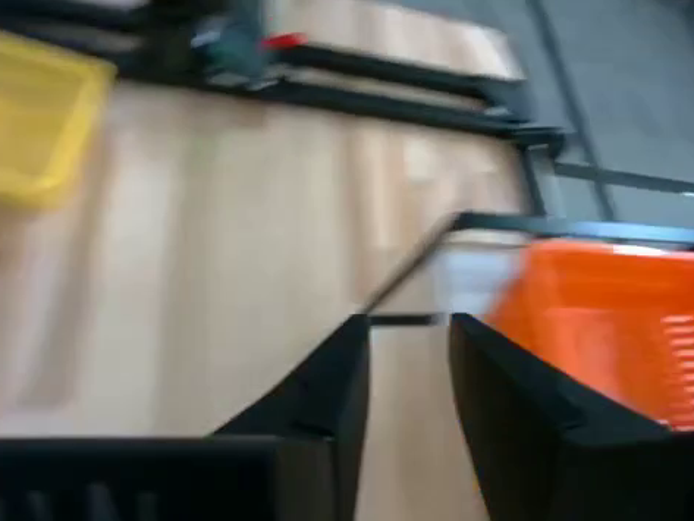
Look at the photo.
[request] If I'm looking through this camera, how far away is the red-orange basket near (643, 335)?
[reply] 27.7 centimetres.
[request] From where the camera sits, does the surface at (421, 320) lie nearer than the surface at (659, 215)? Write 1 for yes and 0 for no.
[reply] 1
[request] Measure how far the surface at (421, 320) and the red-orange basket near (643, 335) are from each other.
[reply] 18.4 centimetres.
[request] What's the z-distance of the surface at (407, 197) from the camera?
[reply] 47.6 centimetres.
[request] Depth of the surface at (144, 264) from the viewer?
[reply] 37.7 centimetres.
